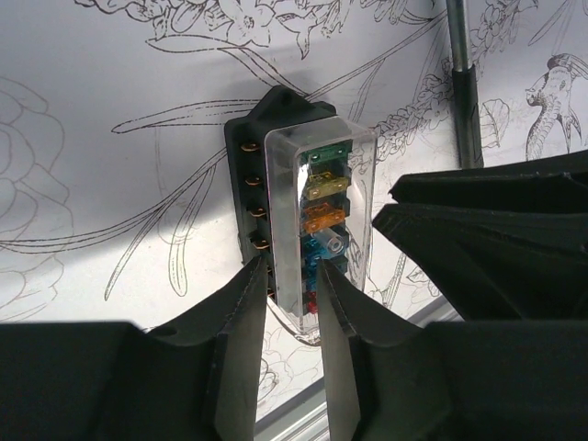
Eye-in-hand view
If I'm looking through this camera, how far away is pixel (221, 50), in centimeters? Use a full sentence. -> The photo places pixel (221, 50) at a depth of 13.5cm.
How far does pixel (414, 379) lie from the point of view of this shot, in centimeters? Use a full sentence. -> From where the picture was taken, pixel (414, 379) is about 3.6cm away.
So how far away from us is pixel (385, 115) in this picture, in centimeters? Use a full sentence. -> Pixel (385, 115) lies at roughly 19.4cm from the camera.
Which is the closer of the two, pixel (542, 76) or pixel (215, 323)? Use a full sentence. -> Comparing pixel (542, 76) with pixel (215, 323), the nearer to the camera is pixel (215, 323).
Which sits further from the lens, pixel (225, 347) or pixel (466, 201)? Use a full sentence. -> Out of pixel (466, 201) and pixel (225, 347), the one further from the camera is pixel (466, 201).
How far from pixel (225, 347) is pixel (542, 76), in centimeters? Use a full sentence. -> Going straight from pixel (542, 76) to pixel (225, 347) covers 30.6cm.
